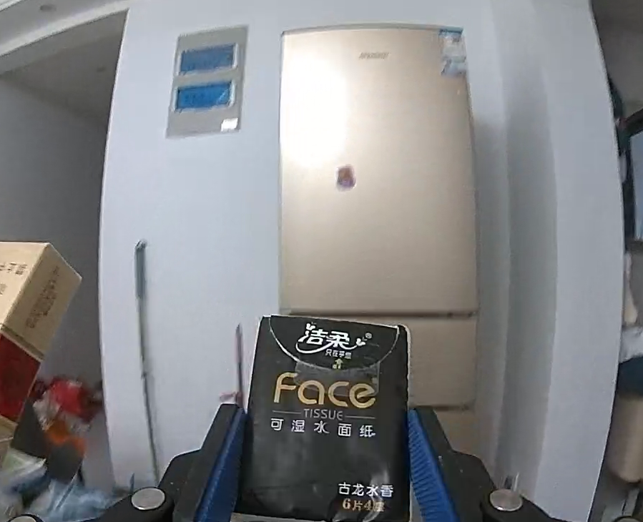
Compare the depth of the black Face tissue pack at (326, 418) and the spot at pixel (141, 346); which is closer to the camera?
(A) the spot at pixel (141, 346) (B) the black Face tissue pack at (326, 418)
(B)
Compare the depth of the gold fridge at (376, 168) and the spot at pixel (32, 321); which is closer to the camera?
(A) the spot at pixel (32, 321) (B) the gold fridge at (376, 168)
(A)
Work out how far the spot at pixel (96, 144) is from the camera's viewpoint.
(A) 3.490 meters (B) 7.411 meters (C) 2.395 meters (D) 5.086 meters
(A)
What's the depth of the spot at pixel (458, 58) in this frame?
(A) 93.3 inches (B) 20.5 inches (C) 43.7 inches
(C)
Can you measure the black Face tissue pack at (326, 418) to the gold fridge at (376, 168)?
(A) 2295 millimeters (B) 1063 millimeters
(B)
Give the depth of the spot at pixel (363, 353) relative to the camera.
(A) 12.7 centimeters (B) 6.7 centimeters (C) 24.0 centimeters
(A)
